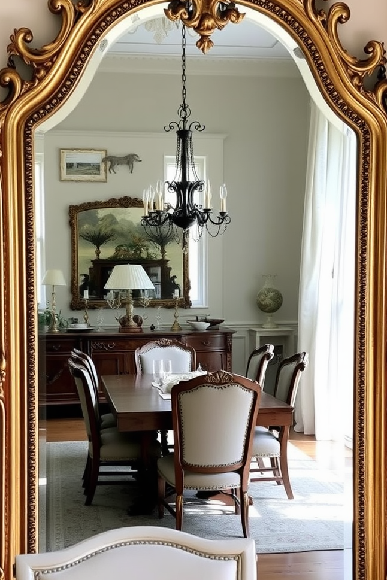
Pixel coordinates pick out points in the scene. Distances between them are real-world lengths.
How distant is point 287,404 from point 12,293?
1601 millimetres

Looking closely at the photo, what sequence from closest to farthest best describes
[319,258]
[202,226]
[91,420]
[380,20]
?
[380,20] → [91,420] → [319,258] → [202,226]

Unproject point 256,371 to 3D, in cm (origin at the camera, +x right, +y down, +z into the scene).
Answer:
(37, 47, 464)

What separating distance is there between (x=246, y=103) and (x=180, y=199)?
182 cm

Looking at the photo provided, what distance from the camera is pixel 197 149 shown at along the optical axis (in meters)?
6.39

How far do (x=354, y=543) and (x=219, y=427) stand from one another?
70 cm

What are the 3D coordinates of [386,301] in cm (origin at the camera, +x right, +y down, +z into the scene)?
(68, 4, 282)

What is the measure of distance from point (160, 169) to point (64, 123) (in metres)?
0.83

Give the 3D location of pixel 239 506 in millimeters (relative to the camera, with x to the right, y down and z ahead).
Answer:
(195, 908, 3317)

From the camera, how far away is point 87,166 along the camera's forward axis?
630 centimetres

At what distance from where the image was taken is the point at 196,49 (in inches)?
237

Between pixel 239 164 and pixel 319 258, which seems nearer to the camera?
pixel 319 258

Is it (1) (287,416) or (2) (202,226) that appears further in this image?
(2) (202,226)

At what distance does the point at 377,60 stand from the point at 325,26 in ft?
0.69

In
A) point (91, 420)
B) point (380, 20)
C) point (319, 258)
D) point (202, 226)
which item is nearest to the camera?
point (380, 20)

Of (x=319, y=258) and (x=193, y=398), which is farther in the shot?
(x=319, y=258)

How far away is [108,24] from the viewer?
8.64ft

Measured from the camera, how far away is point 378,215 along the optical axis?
110 inches

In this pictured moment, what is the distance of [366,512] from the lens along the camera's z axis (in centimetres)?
283

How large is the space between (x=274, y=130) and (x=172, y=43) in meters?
1.03

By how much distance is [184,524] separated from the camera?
10.8ft

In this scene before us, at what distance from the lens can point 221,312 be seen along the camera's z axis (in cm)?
639

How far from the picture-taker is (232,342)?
6.12 meters
